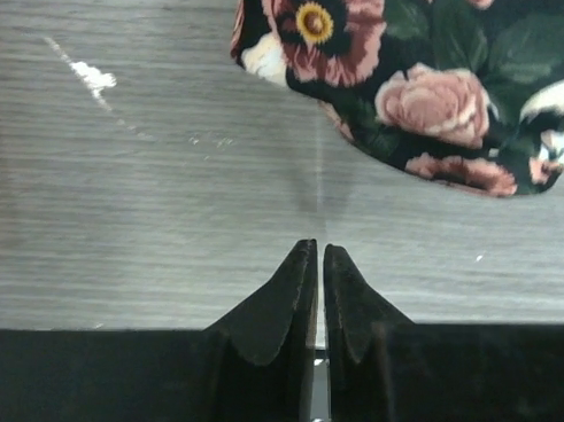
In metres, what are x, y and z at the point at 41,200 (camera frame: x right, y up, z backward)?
(-0.074, 0.004, -0.160)

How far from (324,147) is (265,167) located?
0.02m

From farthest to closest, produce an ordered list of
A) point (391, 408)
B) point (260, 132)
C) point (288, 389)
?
point (260, 132) → point (288, 389) → point (391, 408)

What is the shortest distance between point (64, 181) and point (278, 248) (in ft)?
0.22

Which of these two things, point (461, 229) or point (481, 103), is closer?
point (481, 103)

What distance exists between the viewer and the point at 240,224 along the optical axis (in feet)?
0.53

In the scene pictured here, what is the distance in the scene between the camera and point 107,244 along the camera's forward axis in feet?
0.55

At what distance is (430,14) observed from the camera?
7.5 centimetres

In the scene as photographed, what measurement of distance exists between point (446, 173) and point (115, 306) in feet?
0.44

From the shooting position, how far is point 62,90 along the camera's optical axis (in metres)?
0.14

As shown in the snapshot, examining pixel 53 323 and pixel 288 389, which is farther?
pixel 53 323

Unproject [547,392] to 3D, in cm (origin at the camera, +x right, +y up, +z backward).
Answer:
(1.7, -1.2, -3.0)

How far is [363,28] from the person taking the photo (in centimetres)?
7.9

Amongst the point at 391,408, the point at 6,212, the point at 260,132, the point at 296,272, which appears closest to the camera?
the point at 391,408

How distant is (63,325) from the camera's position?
190 mm

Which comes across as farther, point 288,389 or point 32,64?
point 32,64

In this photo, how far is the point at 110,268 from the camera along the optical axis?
17.4 centimetres

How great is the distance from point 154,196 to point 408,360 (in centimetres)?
13.3

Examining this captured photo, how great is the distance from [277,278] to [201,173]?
0.167 ft

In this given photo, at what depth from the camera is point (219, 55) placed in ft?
0.43

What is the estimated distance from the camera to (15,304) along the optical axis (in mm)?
185

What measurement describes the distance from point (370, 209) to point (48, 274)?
0.365 ft

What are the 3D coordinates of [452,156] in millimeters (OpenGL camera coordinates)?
(32, 10, -90)
